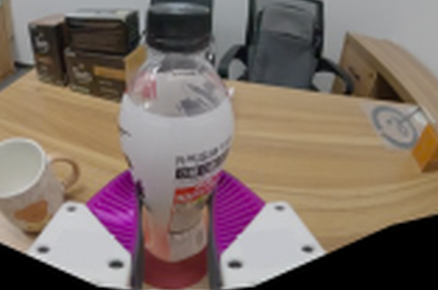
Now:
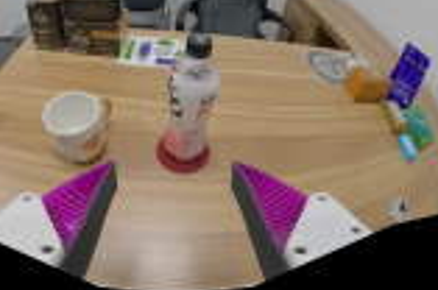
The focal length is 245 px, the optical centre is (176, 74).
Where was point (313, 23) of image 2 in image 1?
[374, 73]
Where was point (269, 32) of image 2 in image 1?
[324, 83]
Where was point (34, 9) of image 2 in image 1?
[36, 33]
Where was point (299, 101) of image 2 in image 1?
[361, 179]
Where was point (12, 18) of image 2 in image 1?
hidden
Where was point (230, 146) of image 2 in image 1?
hidden
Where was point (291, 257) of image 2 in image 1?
on the gripper
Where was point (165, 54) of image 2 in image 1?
hidden
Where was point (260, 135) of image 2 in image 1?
hidden
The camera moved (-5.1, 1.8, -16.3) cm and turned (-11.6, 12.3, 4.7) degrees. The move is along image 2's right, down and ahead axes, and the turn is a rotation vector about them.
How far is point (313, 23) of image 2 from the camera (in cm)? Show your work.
Same point in image 1: (374, 73)
Lens distortion: too large to triangulate
Depth by eye ~ 107.6 cm
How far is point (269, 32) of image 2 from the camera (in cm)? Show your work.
Same point in image 1: (324, 83)
Lens distortion: too large to triangulate
Depth by eye ~ 191.8 cm
